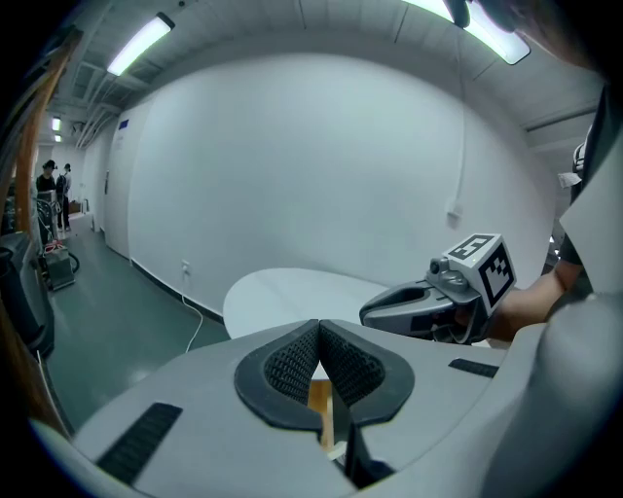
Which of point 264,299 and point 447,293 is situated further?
point 264,299

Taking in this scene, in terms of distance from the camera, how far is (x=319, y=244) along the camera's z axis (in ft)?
2.754

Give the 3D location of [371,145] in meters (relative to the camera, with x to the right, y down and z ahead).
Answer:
(0.307, -0.566, 0.689)

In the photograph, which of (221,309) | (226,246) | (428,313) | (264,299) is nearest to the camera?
(428,313)

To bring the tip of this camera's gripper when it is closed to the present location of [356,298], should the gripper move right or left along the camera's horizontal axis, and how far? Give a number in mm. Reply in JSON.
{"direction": "right", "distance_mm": 178}

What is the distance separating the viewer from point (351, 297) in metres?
0.633

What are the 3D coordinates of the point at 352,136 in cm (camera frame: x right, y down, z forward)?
(20.6, -61.6, 68.9)

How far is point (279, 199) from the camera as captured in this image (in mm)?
806

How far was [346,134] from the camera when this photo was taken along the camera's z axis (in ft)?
2.265

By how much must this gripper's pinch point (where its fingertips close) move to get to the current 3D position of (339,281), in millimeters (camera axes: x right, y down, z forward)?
(117, 127, 652)

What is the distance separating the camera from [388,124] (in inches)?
25.33

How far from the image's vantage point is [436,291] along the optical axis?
150 mm

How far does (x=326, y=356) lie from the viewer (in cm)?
9.1

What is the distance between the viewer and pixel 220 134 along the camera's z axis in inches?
29.32

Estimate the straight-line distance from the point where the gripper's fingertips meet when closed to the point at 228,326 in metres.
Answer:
0.333

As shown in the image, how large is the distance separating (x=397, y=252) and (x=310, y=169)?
691 mm

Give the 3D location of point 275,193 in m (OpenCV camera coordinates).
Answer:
(-0.227, -0.314, 0.799)

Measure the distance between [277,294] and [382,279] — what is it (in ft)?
2.101

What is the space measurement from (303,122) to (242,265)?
3.152 feet

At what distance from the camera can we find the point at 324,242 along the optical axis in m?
0.835

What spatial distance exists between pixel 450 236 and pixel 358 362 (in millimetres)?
1075

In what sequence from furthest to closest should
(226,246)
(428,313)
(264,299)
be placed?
(226,246) → (264,299) → (428,313)

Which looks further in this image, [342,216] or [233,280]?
[233,280]

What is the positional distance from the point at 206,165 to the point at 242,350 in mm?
1195

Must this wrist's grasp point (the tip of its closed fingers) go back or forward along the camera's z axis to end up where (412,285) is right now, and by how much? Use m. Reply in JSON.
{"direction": "forward", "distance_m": 0.083}

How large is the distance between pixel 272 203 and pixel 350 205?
448 mm

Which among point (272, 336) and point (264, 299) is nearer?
point (272, 336)
